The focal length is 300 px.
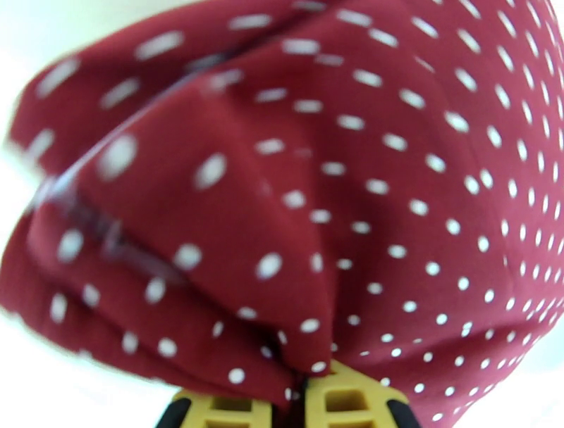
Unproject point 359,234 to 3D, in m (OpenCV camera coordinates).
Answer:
(0.022, 0.004, 0.086)

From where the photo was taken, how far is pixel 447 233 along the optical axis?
0.09 m

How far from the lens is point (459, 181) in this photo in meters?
0.08

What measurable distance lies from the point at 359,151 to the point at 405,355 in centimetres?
8.3

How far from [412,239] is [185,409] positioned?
8.0cm

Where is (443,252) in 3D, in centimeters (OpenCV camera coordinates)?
(5.3, 1.1, 8.9)

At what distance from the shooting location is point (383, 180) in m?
0.08

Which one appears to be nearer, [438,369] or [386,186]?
[386,186]

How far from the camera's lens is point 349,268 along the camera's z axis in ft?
0.29

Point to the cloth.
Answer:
(297, 211)

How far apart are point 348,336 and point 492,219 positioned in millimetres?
68

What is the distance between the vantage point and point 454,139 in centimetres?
7.7

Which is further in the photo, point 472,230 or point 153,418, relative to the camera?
point 153,418

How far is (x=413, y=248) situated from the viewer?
0.09m

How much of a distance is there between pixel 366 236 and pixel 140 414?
13.7 cm

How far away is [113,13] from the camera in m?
0.07

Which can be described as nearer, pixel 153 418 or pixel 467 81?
pixel 467 81

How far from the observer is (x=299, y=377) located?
0.07 meters
